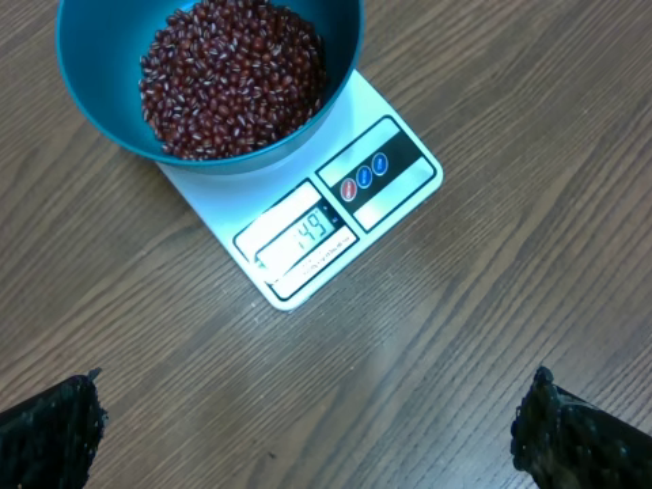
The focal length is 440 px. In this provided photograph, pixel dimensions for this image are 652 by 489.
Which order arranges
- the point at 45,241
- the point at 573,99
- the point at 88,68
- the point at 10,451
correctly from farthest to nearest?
the point at 573,99, the point at 45,241, the point at 88,68, the point at 10,451

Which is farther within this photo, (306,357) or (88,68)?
(306,357)

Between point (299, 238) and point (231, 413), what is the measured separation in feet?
0.41

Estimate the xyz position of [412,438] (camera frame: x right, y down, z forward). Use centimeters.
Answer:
(5.7, 12.7, 28.9)

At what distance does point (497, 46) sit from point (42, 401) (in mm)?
375

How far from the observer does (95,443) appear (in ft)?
0.31

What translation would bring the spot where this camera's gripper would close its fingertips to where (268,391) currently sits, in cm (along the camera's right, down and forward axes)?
(-3.6, 6.5, 19.9)

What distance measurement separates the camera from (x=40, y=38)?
1.134 feet

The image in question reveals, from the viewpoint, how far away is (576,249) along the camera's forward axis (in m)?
0.32

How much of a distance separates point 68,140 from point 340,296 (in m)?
0.24

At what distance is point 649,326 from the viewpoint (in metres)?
0.30

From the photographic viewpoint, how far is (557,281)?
1.019 feet

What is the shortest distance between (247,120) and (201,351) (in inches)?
6.15

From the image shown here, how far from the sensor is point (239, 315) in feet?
0.99

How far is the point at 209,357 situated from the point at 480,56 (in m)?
0.30

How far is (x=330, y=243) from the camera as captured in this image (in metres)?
0.30

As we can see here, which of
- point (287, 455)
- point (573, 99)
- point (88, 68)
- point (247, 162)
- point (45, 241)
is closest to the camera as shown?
point (247, 162)

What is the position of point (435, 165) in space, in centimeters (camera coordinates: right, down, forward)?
(7.7, -5.6, 31.1)

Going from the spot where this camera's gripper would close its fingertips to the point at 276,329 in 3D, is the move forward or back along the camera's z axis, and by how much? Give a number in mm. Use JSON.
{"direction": "forward", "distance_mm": 207}

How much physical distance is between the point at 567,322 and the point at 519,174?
0.360 feet

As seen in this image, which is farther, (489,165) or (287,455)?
(489,165)

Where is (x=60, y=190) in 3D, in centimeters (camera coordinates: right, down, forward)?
(-19.7, -4.0, 32.0)

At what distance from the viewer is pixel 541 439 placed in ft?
0.29

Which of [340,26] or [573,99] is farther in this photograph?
[573,99]

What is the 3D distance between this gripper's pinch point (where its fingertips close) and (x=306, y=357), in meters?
0.21

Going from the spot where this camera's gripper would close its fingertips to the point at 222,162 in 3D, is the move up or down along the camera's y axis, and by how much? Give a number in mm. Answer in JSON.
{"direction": "up", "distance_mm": 75}

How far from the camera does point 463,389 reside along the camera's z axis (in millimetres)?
296
